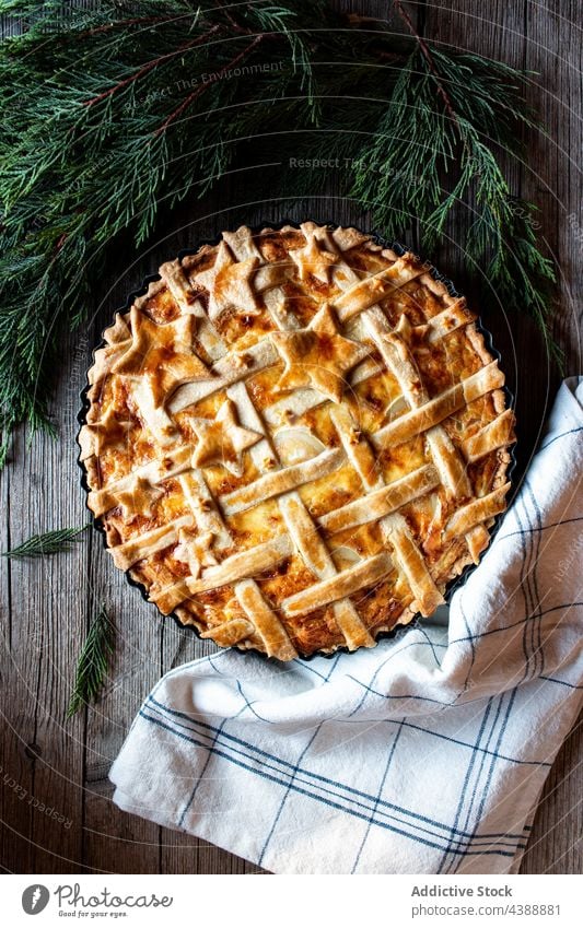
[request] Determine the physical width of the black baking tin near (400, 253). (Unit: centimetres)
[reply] 28.0 centimeters
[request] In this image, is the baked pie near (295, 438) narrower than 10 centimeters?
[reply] nope
